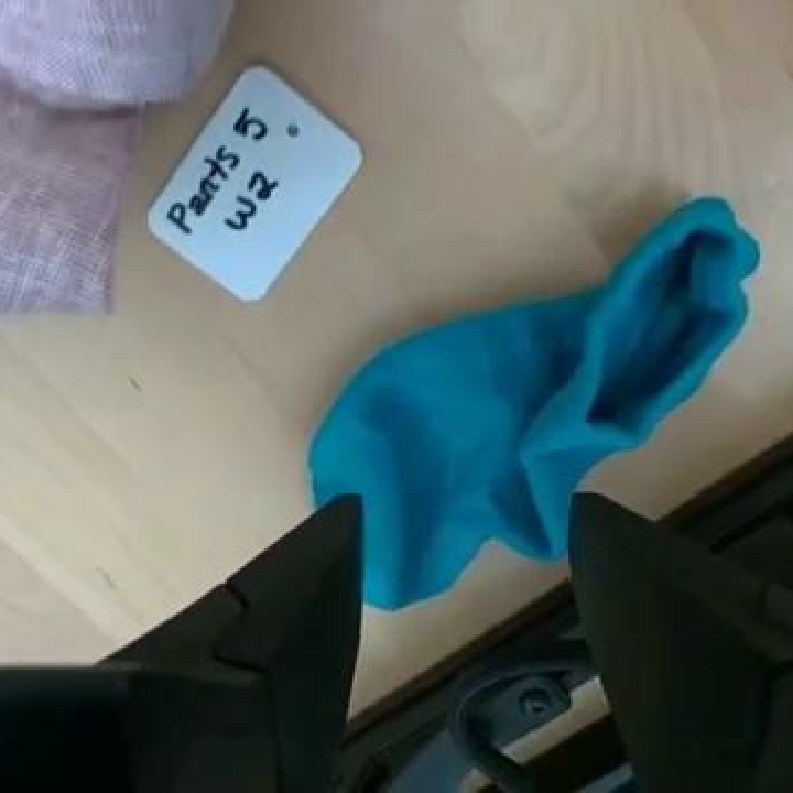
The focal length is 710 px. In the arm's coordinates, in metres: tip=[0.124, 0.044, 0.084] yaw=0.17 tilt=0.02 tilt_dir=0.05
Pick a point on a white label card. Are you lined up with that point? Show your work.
White label card: pixel (267, 168)
Going straight down, the gripper lands at: (432, 364)
Error right in the picture ≈ -0.042 m
Error up in the picture ≈ 0.047 m
Picture right, in the arm's axes = (cos(yaw), sin(yaw)) = (cos(0.17), sin(0.17)) = (0.986, 0.169)
Picture up, in the arm's axes = (-sin(yaw), cos(yaw)) = (-0.169, 0.986)
Move = error right × picture right + error up × picture up = -0.042 × (0.986, 0.169) + 0.047 × (-0.169, 0.986) = (-0.049, 0.039) m
Target = tip + move = (0.124, 0.044) + (-0.049, 0.039) = (0.075, 0.083) m
Length of the move = √((-0.049)² + 0.039²) = 0.063 m
Lined up (within 0.02 m)? 0.063 ≥ 0.02, so no
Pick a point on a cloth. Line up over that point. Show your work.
Cloth: pixel (472, 426)
Going straight down, the gripper lands at: (432, 364)
Error right in the picture ≈ 0.010 m
Error up in the picture ≈ -0.016 m
Picture right, in the arm's axes = (cos(yaw), sin(yaw)) = (cos(0.17), sin(0.17)) = (0.986, 0.169)
Picture up, in the arm's axes = (-sin(yaw), cos(yaw)) = (-0.169, 0.986)
Move = error right × picture right + error up × picture up = 0.010 × (0.986, 0.169) + (-0.016) × (-0.169, 0.986) = (0.013, -0.014) m
Target = tip + move = (0.124, 0.044) + (0.013, -0.014) = (0.137, 0.030) m
Length of the move = √(0.013² + (-0.014)²) = 0.019 m
Lined up before the move (within 0.02 m)? 0.019 < 0.02, so yes
